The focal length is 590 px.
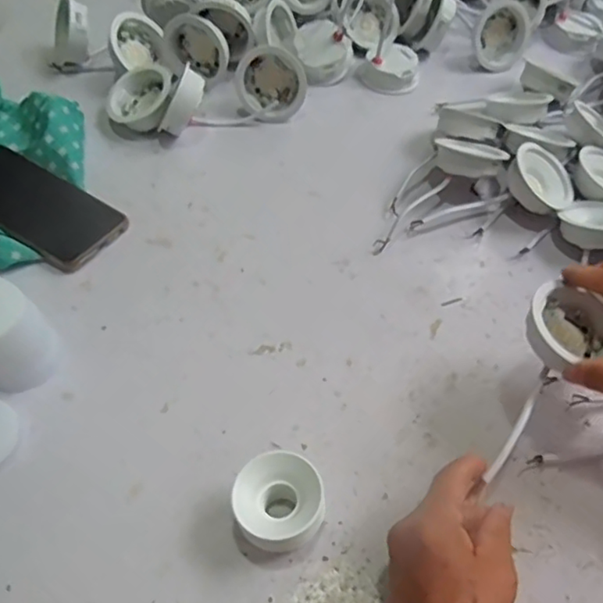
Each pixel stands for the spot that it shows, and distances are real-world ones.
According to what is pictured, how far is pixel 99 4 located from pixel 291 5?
234 millimetres

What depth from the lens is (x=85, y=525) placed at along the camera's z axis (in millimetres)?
393

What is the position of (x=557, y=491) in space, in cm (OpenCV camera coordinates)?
(18.6, 13.8, 40.0)

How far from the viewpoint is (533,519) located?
38.7 cm

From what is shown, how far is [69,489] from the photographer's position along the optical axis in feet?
1.343

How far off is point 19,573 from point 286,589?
0.558 feet

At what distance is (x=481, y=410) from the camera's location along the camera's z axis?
444 mm

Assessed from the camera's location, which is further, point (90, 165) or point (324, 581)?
point (90, 165)

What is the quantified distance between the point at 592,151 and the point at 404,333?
28.7 centimetres

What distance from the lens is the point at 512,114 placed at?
24.61 inches

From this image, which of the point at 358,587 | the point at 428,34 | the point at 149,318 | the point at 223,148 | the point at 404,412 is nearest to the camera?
the point at 358,587

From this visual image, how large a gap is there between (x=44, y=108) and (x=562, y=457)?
22.11 inches

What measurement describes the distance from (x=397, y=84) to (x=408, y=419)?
421mm

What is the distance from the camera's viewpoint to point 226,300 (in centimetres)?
51.2

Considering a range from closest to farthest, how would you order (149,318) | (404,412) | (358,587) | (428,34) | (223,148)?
(358,587) < (404,412) < (149,318) < (223,148) < (428,34)

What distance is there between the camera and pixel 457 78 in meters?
0.713

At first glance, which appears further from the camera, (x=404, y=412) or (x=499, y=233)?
(x=499, y=233)

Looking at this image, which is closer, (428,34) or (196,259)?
(196,259)

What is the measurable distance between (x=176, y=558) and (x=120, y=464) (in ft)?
0.265

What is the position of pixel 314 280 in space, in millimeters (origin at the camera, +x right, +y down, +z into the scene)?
(13, -17, 524)

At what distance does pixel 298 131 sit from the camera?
0.651m

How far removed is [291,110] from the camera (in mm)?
660

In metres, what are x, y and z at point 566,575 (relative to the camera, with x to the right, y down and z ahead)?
(0.179, 0.185, 0.366)
